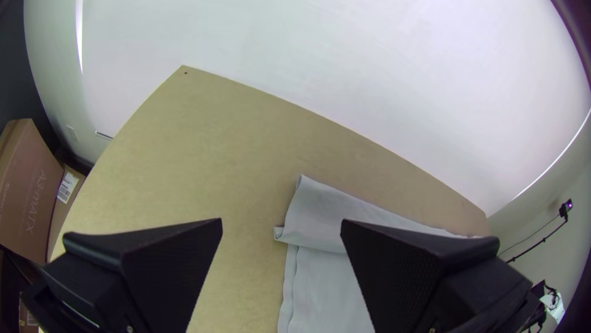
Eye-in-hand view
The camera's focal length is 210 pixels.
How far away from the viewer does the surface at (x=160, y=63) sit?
37.4 cm
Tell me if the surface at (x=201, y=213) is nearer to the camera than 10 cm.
no
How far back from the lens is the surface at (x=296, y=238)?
26.5 cm
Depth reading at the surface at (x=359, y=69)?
35.4 cm
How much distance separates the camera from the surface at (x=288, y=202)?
29.2 cm
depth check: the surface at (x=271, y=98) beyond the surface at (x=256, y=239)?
yes
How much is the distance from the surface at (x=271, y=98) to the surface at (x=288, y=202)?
22.0 cm
